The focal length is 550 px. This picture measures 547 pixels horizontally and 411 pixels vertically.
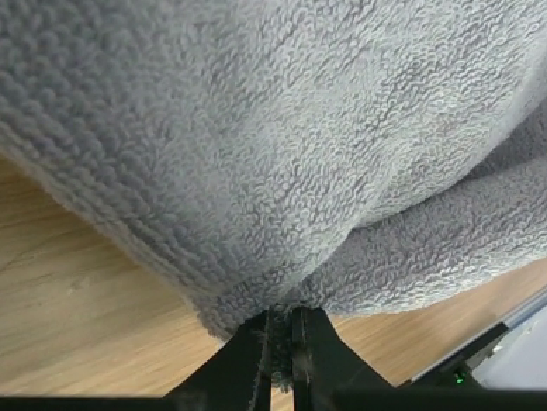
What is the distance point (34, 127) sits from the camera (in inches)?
3.01

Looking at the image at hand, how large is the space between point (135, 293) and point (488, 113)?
3.90 inches

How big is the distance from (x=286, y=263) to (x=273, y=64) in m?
0.044

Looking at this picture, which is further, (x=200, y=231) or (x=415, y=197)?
(x=415, y=197)

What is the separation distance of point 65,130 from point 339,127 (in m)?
0.059

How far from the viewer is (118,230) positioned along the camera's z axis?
95 mm

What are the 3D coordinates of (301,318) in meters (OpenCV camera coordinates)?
(0.006, 0.023, 0.113)

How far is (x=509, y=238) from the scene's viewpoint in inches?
5.75

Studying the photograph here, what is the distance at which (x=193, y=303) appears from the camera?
0.386 feet

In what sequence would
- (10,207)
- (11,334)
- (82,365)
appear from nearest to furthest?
(10,207)
(11,334)
(82,365)

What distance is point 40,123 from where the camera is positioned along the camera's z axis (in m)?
0.076

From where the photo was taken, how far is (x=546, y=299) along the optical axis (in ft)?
2.168

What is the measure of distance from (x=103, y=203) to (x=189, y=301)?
0.037m

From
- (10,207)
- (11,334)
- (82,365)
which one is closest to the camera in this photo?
(10,207)

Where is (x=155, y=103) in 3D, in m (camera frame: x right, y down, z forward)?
(-0.018, -0.015, 0.085)

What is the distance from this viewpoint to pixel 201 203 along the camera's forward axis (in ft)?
0.330

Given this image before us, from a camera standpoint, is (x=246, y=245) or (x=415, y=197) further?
(x=415, y=197)

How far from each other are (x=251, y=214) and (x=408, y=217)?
5.6 centimetres

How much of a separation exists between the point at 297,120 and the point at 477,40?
0.048 meters

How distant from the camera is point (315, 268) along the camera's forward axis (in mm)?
131

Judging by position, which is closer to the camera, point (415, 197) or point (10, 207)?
point (10, 207)

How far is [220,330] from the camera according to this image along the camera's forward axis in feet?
0.398

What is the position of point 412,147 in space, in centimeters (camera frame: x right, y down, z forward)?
(3.4, -1.4, 13.5)
